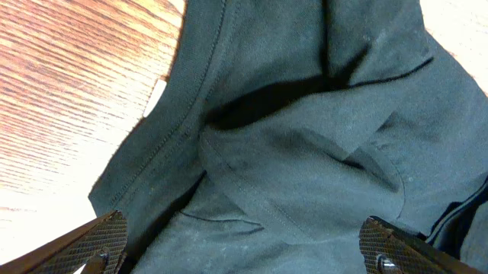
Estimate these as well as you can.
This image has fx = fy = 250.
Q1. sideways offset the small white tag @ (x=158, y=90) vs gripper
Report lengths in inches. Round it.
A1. 2 inches to the left.

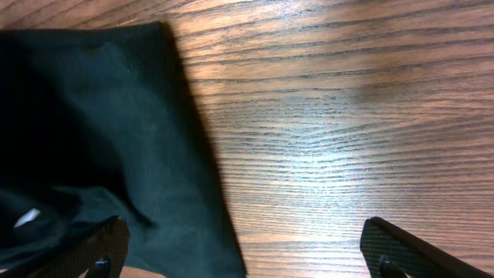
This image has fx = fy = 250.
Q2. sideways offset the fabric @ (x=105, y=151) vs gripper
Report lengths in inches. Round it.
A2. 4 inches to the left.

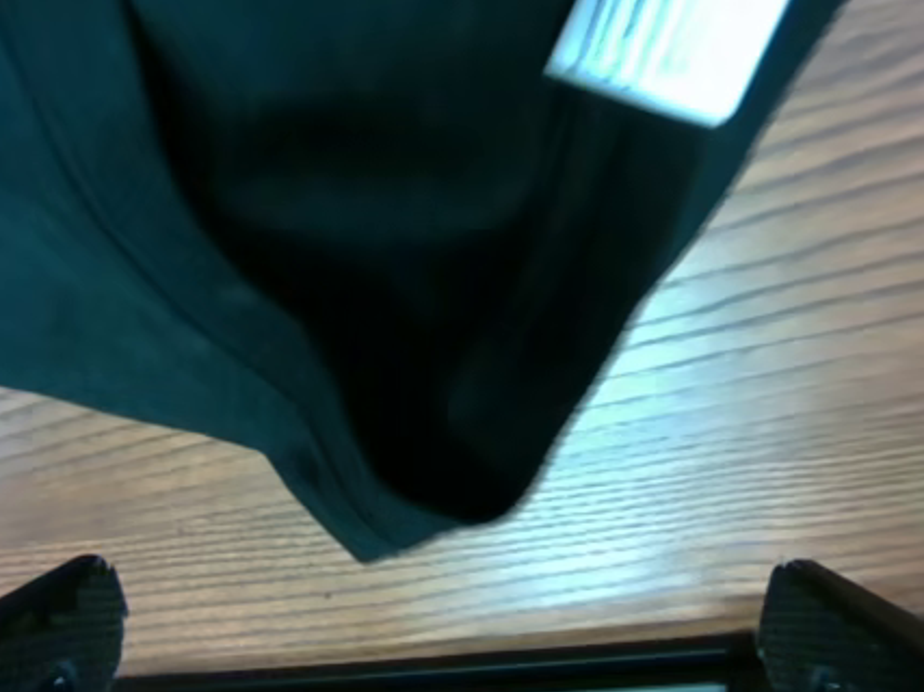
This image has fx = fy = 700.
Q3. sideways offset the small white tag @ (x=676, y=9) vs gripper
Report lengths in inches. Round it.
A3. 2 inches to the right.

